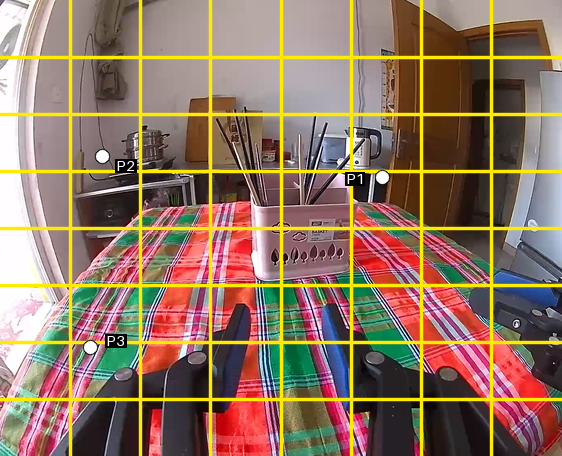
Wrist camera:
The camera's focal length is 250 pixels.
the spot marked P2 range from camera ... 132.5 centimetres
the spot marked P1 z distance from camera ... 140.8 centimetres
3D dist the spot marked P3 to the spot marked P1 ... 153.0 centimetres
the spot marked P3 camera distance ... 20.0 centimetres
